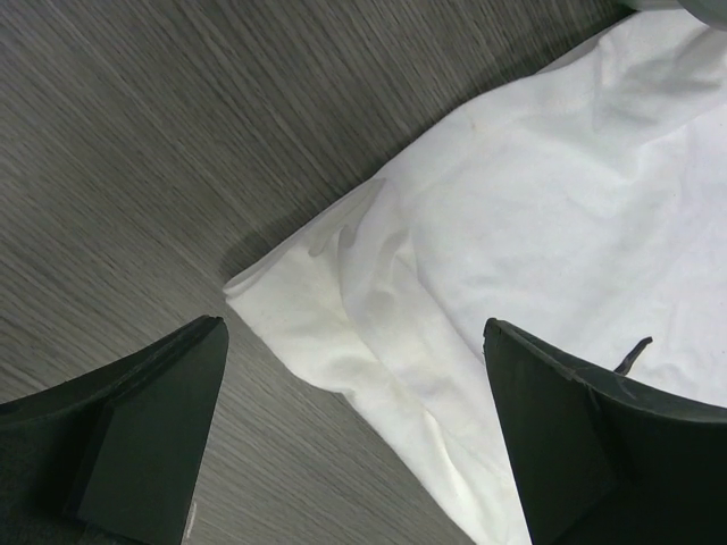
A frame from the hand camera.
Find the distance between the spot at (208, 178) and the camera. 17.6 cm
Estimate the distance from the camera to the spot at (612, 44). 19.1 cm
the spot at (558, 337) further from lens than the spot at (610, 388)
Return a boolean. true
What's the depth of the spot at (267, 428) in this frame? 22.4 cm
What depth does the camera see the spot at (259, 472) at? 23.2 cm
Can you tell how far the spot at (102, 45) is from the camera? 15.2 cm
